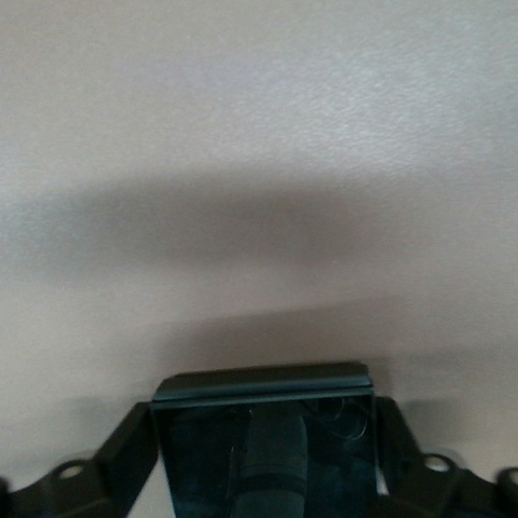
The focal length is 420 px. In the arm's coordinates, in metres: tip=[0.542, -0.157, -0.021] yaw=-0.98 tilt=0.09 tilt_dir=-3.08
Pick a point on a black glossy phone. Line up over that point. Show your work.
Black glossy phone: pixel (259, 387)
Spot straight below the gripper: (266, 412)
Gap right in the picture ≈ 0.001 m
Gap up in the picture ≈ 0.026 m
Picture right, in the arm's axes = (cos(yaw), sin(yaw)) = (cos(-0.98), sin(-0.98)) = (0.557, -0.830)
Picture up, in the arm's axes = (-sin(yaw), cos(yaw)) = (0.830, 0.557)
Move = gap right · picture right + gap up · picture up = 0.001 · (0.557, -0.830) + 0.026 · (0.830, 0.557) = (0.022, 0.014) m
New position = tip + move = (0.542, -0.157) + (0.022, 0.014) = (0.564, -0.143) m
Length of the move = √(0.022² + 0.014²) = 0.026 m
Lined up already (within 0.02 m)? 0.026 ≥ 0.02, so no
